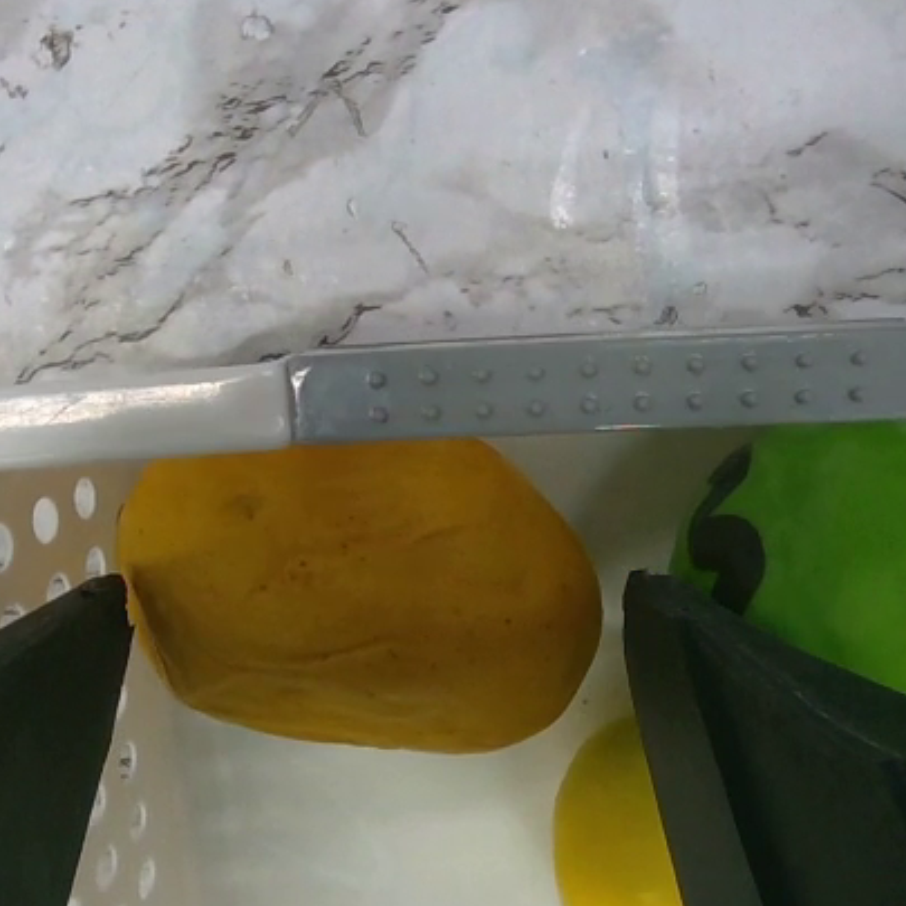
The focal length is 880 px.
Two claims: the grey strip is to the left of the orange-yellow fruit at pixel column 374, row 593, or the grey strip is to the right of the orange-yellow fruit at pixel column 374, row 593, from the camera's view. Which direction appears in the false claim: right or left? left
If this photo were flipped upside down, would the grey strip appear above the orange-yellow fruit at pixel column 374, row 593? no
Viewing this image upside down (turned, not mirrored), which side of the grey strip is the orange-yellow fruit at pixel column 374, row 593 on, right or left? right
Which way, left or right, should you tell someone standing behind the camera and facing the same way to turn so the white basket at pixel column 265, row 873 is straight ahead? left
